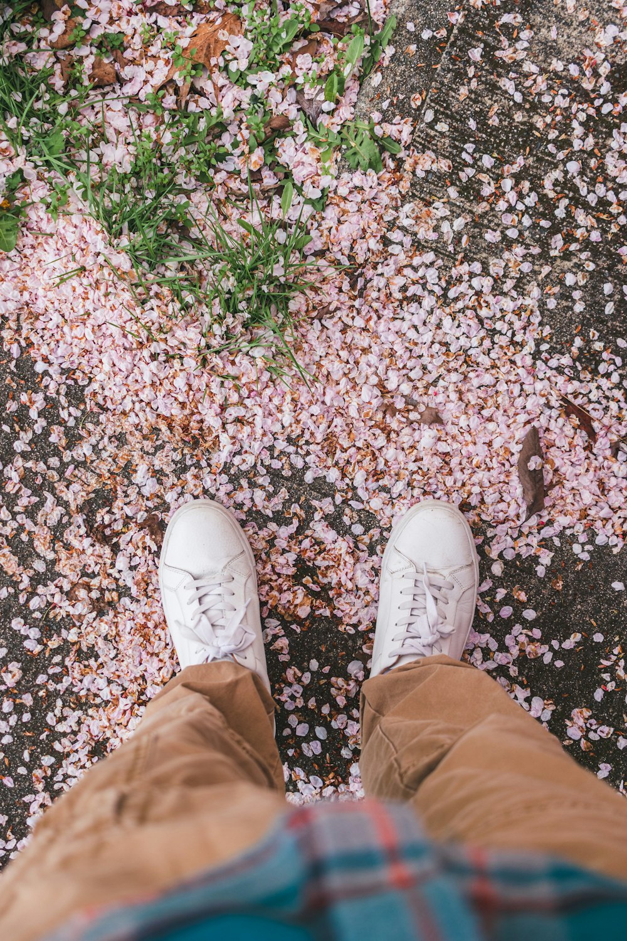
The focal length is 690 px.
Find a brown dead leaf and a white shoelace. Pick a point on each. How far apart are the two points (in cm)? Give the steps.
Brown dead leaf: at (531, 475), depth ≈ 76.9 cm
White shoelace: at (423, 615), depth ≈ 75.4 cm
Difference across the image ≈ 19.7 cm
Depth difference = 76.9 − 75.4 = 1.5 cm
Straight-line distance = √(difference across the image² + depth difference²) = √(19.7² + 1.5²) = 19.8 cm
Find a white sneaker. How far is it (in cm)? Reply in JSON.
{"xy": [212, 588], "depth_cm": 75.8}
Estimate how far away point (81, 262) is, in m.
0.76
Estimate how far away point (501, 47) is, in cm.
76.1
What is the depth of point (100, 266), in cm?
75.5
